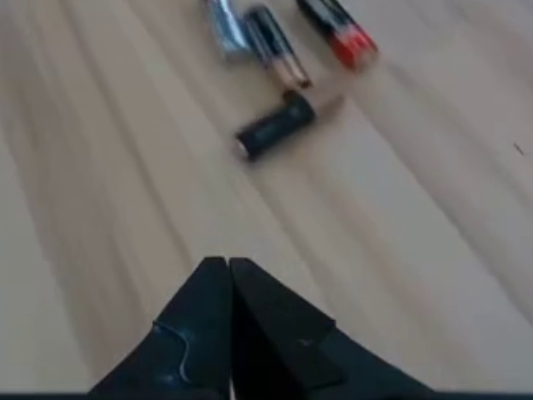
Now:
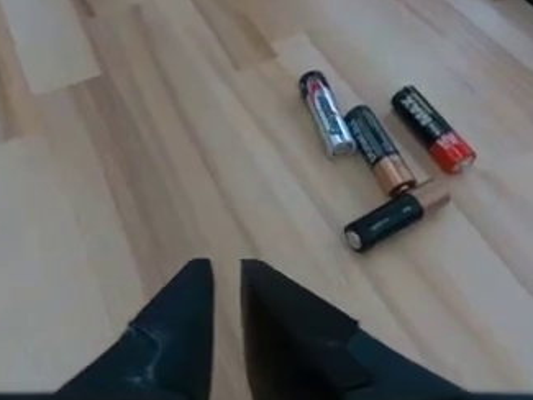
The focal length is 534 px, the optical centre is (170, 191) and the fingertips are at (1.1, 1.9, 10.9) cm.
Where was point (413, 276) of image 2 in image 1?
[304, 183]
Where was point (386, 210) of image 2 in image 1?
[273, 116]
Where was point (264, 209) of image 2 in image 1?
[155, 125]
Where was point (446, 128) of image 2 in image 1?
[346, 21]
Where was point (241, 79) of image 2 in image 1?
out of view
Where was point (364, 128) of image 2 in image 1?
[258, 29]
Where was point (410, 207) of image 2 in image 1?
[299, 111]
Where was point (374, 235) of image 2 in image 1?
[261, 143]
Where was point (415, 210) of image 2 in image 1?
[305, 114]
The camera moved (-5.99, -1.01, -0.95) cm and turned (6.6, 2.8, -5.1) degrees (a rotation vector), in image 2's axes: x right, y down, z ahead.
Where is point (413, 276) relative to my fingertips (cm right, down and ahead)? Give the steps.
Match in image 1: (304, 183)
Lens distortion: small
Corrected for the turn = (304, 183) rotated by (-6.6, -2.8, 5.1) degrees = (275, 255)
Parallax in x = 275 - 413 = -138 px
Pixels from centre = 275 - 170 = 105 px
Depth = (focal length · move right - pixels from centre · move ahead) / parallax = (534 · (-5.99) - 105 · (-0.95)) / (-138) = (-3198.66 - (-99.75)) / (-138) = -3098.91 / (-138) = 22.5 cm
Right of the camera = (x - centre x) · depth / focal length = (413 - 170) · 22.5 / 534 = 10.2 cm
Down from the camera = (y - centre y) · depth / focal length = (276 - 191) · 22.5 / 534 = 3.6 cm
Offset = (right, down, depth) - fingertips = (10.2, 3.6, 22.5) - (1.1, 1.9, 10.9) = (9.1, 1.7, 11.6) cm
Between the fingers? no
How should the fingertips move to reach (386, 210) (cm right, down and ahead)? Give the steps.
Match in image 1: (273, 116)
Lens distortion: small
Corrected for the turn = (273, 116) rotated by (-6.6, -2.8, 5.1) degrees = (249, 186)
Parallax in x = 249 - 386 = -137 px
Pixels from centre = 249 - 170 = 79 px
Depth = (focal length · move right - pixels from centre · move ahead) / parallax = (534 · (-5.99) - 79 · (-0.95)) / (-137) = (-3198.66 - (-75.05)) / (-137) = -3123.61 / (-137) = 22.8 cm
Right of the camera = (x - centre x) · depth / focal length = (386 - 170) · 22.8 / 534 = 9.2 cm
Down from the camera = (y - centre y) · depth / focal length = (210 - 191) · 22.8 / 534 = 0.8 cm
Offset = (right, down, depth) - fingertips = (9.2, 0.8, 22.8) - (1.1, 1.9, 10.9) = (8.1, -1.1, 11.9) cm
Between the fingers? no
